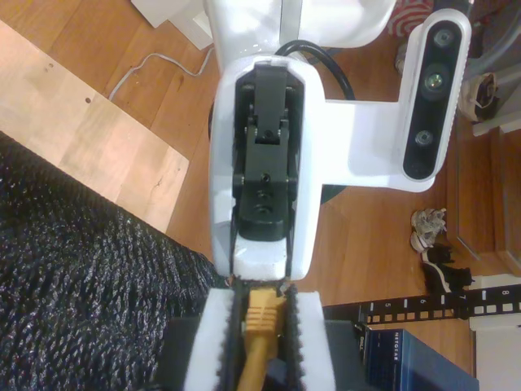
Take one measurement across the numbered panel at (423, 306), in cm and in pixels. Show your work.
Physical size ≈ 2.7 cm
Opposite edges: (422, 296), (425, 320)
Size in pixels = √((425 − 422)² + (320 − 296)²) = 24 px
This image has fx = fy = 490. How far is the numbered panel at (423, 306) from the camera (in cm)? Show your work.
Distance = focal length × physical size / size in pixels = 490 × 2.7 / 24 = 55.1 cm
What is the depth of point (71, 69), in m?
1.65
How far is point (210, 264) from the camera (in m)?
0.66
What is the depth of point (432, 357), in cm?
59.5
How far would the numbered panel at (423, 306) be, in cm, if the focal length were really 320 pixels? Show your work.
Distance = focal length × physical size / size in pixels = 320 × 2.7 / 24 = 36.0 cm
